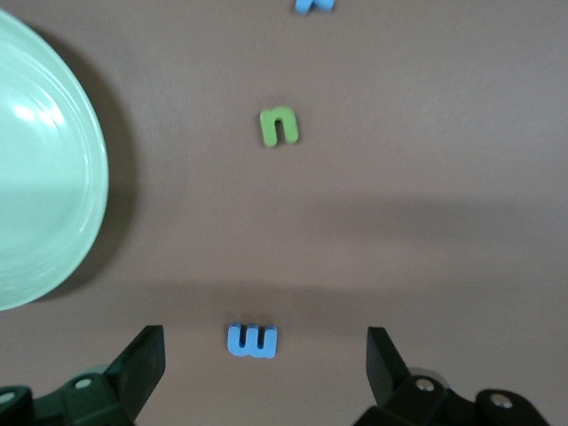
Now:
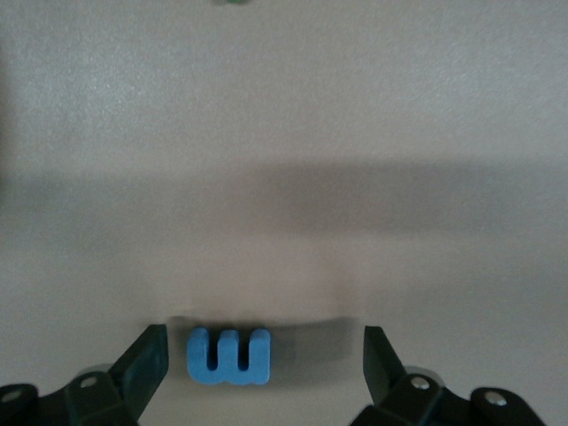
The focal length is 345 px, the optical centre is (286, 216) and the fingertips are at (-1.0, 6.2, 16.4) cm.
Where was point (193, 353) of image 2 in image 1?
[232, 335]
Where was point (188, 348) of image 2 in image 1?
[229, 331]
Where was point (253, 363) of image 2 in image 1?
[266, 344]
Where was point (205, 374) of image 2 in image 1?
[237, 349]
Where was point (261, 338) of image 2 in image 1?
[272, 329]
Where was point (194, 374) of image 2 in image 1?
[231, 348]
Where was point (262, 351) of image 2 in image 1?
[272, 337]
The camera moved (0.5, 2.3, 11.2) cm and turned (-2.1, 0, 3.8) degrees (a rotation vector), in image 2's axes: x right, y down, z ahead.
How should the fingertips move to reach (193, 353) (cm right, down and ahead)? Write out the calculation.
Same point in image 1: (232, 335)
Lens distortion: small
Corrected for the turn = (232, 335) rotated by (2.1, 0, -3.8) degrees = (240, 324)
Shift in x = 240 - 193 = 47 px
Pixels from centre = 240 - 286 = -46 px
Depth = (focal length * move right - pixels from centre * move ahead) / shift = (345 * 0.5 - (-46) * 11.2) / 47 = (172.5 - (-515.2)) / 47 = 687.7 / 47 = 14.6 cm
Right of the camera = (x - centre x) * depth / focal length = (193 - 286) * 14.6 / 345 = -3.9 cm
Down from the camera = (y - centre y) * depth / focal length = (353 - 216) * 14.6 / 345 = 5.8 cm
Offset = (right, down, depth) - fingertips = (-3.9, 5.8, 14.6) - (-1.0, 6.2, 16.4) = (-2.9, -0.4, -1.8) cm
Would the fingertips close on that exact spot? maybe
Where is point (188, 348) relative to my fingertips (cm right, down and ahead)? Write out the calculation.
Same point in image 1: (229, 331)
Lens distortion: small
Corrected for the turn = (229, 331) rotated by (2.1, 0, -3.8) degrees = (237, 321)
Shift in x = 237 - 188 = 49 px
Pixels from centre = 237 - 286 = -49 px
Depth = (focal length * move right - pixels from centre * move ahead) / shift = (345 * 0.5 - (-49) * 11.2) / 49 = (172.5 - (-548.8)) / 49 = 721.3 / 49 = 14.7 cm
Right of the camera = (x - centre x) * depth / focal length = (188 - 286) * 14.7 / 345 = -4.2 cm
Down from the camera = (y - centre y) * depth / focal length = (348 - 216) * 14.7 / 345 = 5.6 cm
Offset = (right, down, depth) - fingertips = (-4.2, 5.6, 14.7) - (-1.0, 6.2, 16.4) = (-3.2, -0.6, -1.7) cm
Would the fingertips close on that exact spot? maybe
